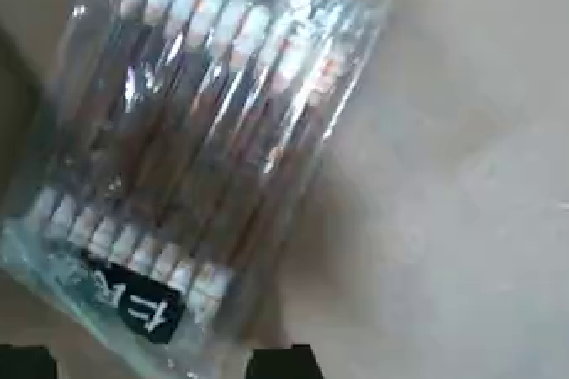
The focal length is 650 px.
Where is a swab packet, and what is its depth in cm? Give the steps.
Position in the image: (189, 135)
Edge pixels: (48, 88), (298, 205)
Span in pixels = √((298 − 48)² + (205 − 88)²) = 276 px
Actual span ≈ 7.3 cm
Depth = focal length × actual span ÷ span in pixels = 650 × 7.3 ÷ 276 = 17.2 cm
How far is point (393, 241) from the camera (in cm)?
17.3
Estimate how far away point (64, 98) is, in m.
0.172
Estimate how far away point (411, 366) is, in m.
0.180
